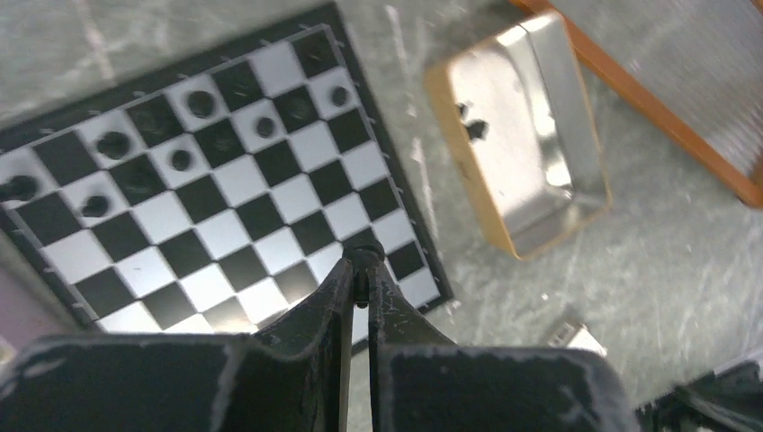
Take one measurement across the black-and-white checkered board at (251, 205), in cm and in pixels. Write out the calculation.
Physical span ≈ 27.6 cm
Edge pixels: (51, 284), (392, 150)
Span in the image = √((392 - 51)² + (284 - 150)²) = 366 px
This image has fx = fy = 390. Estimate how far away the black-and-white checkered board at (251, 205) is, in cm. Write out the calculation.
Distance from the camera = focal length · physical span / span in the image = 390 · 27.6 / 366 = 29.4 cm
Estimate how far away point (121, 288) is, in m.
0.293
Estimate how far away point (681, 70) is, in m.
0.428
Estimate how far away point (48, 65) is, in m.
0.264
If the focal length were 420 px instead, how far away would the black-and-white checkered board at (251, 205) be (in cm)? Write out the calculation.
Distance from the camera = focal length · physical span / span in the image = 420 · 27.6 / 366 = 31.7 cm
